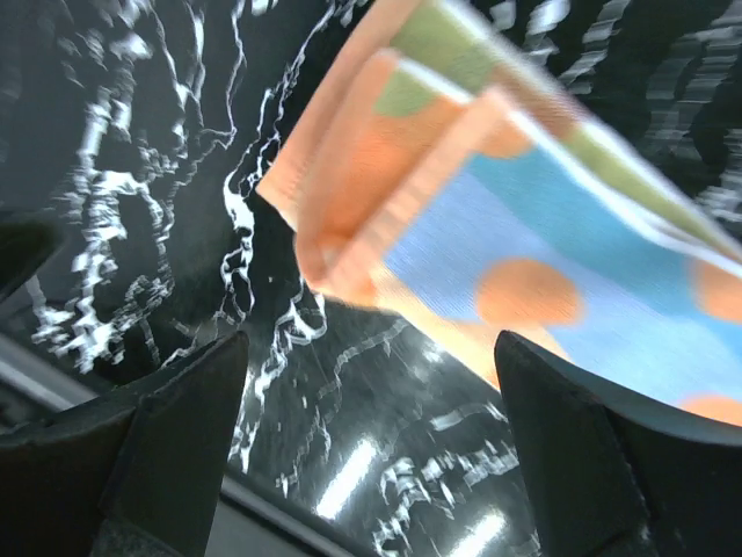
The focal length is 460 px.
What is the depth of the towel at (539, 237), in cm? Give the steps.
Physical size ≈ 13.3 cm
Endpoints: (464, 362), (607, 128)
Size in the image = √((607 − 464)² + (362 − 128)²) = 274 px
Depth = focal length × physical size / size in the image = 460 × 13.3 / 274 = 22.3 cm
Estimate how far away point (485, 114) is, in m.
0.20
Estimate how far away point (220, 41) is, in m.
0.24
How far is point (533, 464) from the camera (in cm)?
11.7
